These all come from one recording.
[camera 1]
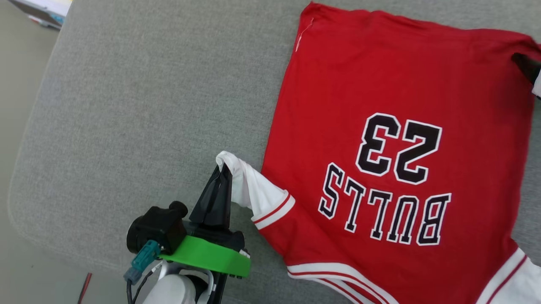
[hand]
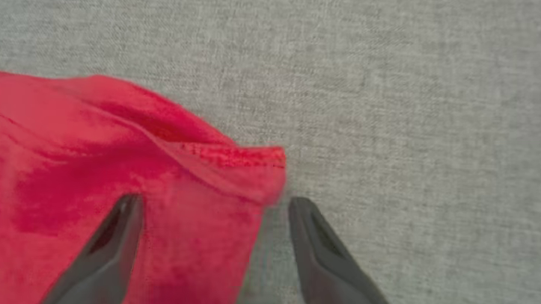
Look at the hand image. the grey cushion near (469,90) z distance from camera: 0.14 m.
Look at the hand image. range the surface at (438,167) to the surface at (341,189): 0.03 m.
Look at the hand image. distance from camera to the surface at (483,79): 0.14 m.
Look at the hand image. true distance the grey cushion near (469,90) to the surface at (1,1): 0.19 m.
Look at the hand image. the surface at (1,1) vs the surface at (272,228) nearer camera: The surface at (272,228).
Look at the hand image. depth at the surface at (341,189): 0.13 m.
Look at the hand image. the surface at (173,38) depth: 0.14 m.
